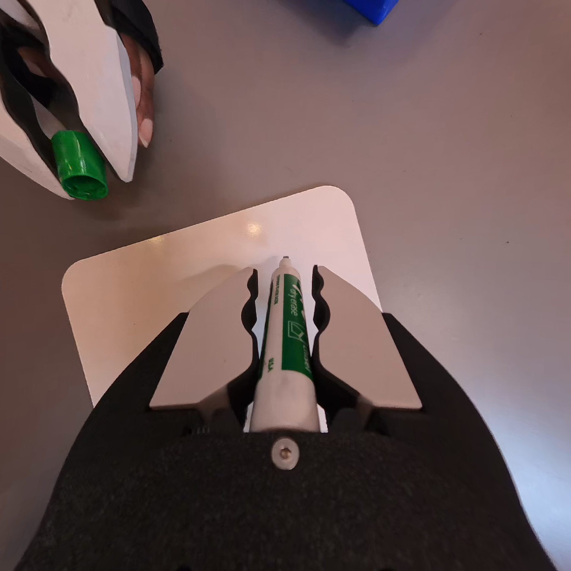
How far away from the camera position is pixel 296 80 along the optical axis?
0.584 feet

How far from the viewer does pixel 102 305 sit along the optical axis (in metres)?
0.18

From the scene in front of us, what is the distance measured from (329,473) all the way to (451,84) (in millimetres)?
247

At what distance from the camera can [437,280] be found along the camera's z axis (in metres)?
0.17

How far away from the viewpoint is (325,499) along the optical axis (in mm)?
43

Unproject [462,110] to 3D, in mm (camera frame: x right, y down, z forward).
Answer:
(127, -126, 172)

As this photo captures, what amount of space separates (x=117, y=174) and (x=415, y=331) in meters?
0.20

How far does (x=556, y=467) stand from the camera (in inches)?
6.69

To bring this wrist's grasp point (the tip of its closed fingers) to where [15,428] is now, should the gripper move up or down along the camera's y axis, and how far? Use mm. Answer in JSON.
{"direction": "down", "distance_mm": 120}

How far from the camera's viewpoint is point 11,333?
0.618 feet

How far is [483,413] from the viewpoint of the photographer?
6.78 inches

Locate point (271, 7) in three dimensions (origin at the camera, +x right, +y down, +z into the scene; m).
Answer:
(-0.011, -0.208, 0.179)

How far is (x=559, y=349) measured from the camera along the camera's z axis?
0.557 feet

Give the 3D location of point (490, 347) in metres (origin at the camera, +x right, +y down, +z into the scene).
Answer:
(0.147, 0.044, 0.172)

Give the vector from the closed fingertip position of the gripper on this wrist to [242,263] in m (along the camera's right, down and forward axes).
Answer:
(-0.032, -0.008, 0.035)

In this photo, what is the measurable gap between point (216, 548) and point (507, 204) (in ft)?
0.78

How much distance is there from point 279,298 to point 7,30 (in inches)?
7.58

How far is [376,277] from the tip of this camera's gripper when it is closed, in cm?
7.4

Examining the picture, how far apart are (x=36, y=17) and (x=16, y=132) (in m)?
0.04

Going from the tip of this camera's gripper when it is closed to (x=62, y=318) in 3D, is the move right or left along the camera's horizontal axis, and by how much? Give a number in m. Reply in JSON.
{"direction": "left", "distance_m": 0.173}

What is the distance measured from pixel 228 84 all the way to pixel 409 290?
20.4cm

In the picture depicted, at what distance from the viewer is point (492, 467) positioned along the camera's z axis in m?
0.05
